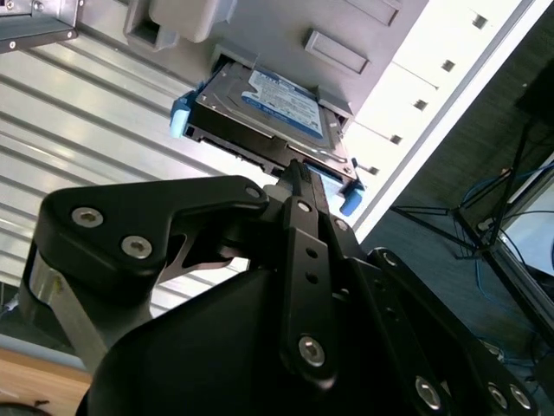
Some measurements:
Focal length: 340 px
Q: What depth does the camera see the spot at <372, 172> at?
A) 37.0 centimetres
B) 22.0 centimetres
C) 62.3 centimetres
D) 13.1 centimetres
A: A
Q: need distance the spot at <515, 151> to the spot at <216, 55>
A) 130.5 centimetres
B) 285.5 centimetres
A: A
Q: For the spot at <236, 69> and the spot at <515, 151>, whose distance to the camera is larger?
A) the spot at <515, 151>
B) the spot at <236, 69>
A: A
